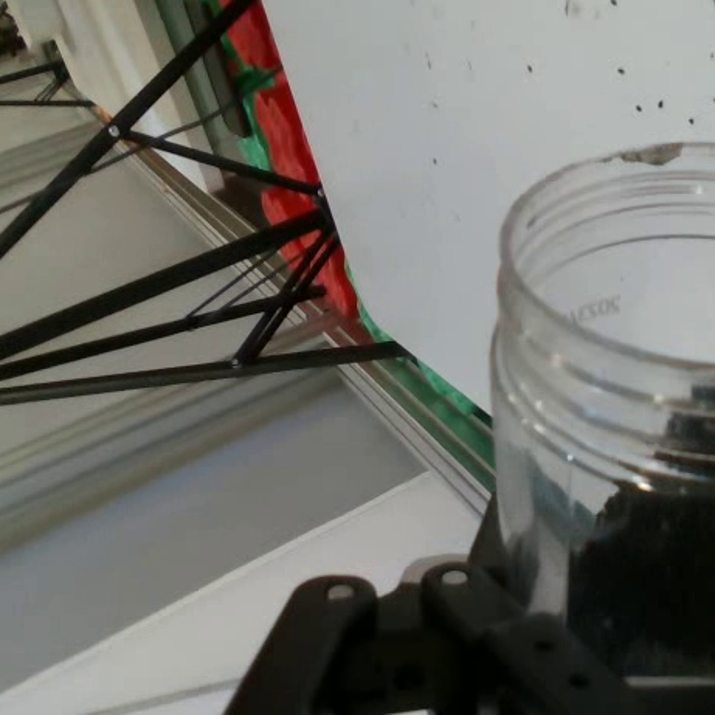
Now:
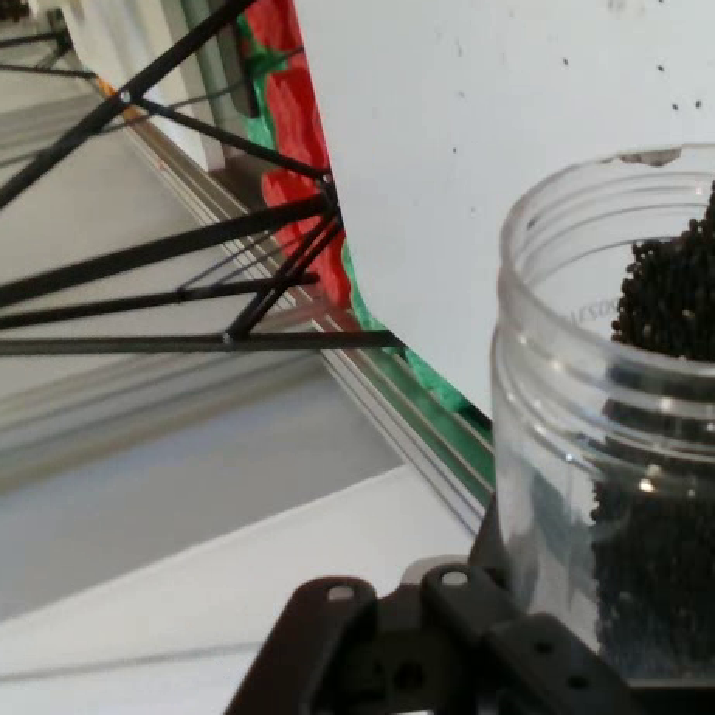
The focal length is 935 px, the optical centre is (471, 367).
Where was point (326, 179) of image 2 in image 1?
[320, 193]
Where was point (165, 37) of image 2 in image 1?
[153, 64]
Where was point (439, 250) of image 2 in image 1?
[432, 260]
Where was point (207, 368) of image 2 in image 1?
[218, 394]
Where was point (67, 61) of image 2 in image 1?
[66, 91]
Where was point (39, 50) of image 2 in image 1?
[39, 82]
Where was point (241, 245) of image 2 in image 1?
[249, 264]
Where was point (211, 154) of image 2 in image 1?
[209, 176]
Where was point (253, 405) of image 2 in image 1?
[273, 423]
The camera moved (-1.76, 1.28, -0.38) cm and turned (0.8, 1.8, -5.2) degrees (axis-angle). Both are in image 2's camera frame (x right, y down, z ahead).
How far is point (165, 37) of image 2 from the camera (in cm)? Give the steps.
In image 1: (153, 64)
Lens distortion: small
Corrected for the turn = (153, 64) rotated by (-0.8, -1.8, 5.2) degrees = (150, 46)
Disparity in x = 150 - 165 = -15 px
Pixels from centre = 150 - 471 = -321 px
Depth = (focal length * move right - pixels from centre * move ahead) / disparity = (935 * (-1.76) - (-321) * (-0.38)) / (-15) = (-1645.6 - 121.98) / (-15) = -1767.58 / (-15) = 117.8 cm
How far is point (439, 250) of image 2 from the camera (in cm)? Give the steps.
In image 1: (432, 260)
Lens distortion: small
Corrected for the turn = (432, 260) rotated by (-0.8, -1.8, 5.2) degrees = (412, 269)
Disparity in x = 412 - 439 = -27 px
Pixels from centre = 412 - 471 = -59 px
Depth = (focal length * move right - pixels from centre * move ahead) / disparity = (935 * (-1.76) - (-59) * (-0.38)) / (-27) = (-1645.6 - 22.42) / (-27) = -1668.02 / (-27) = 61.8 cm
